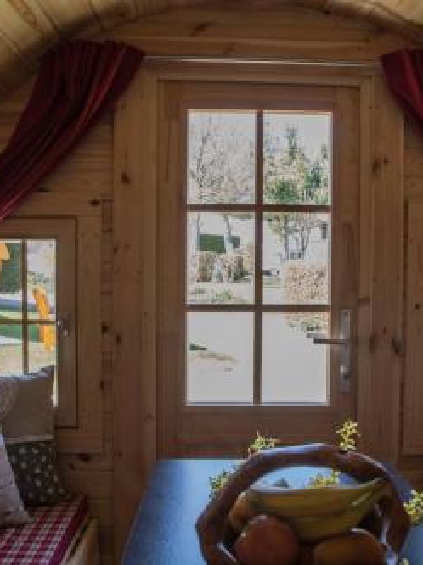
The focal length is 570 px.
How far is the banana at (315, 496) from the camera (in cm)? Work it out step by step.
Opposite edges: (247, 498), (382, 493)
Actual span ≈ 26.5 cm
Span in the image = √((382 - 247)² + (498 - 493)²) = 135 px
Depth = focal length × actual span / span in the image = 570 × 26.5 / 135 = 111.9 cm
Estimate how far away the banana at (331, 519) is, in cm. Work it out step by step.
Opposite edges: (293, 526), (382, 495)
Actual span ≈ 18.6 cm
Span in the image = √((382 - 293)² + (526 - 495)²) = 94 px
Depth = focal length × actual span / span in the image = 570 × 18.6 / 94 = 112.8 cm
